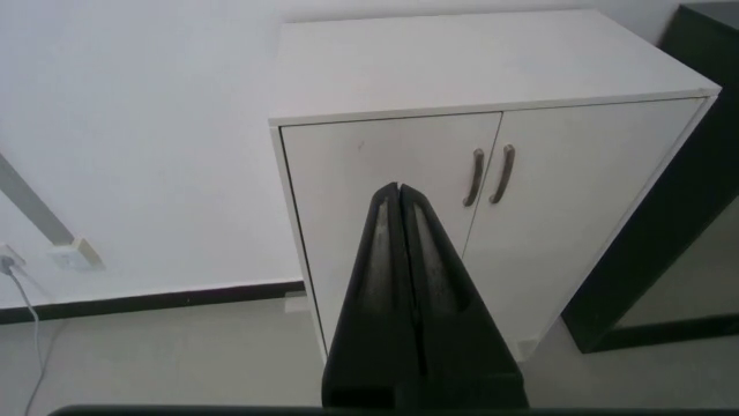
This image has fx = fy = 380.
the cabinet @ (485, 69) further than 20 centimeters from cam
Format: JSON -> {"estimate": true}
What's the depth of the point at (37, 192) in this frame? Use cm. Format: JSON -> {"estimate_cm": 76.2}
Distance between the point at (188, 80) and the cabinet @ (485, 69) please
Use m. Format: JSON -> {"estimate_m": 0.480}
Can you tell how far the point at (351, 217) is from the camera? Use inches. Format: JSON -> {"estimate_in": 19.9}
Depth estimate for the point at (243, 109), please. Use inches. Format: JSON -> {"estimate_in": 26.9}
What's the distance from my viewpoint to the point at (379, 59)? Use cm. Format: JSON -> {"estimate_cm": 48.4}
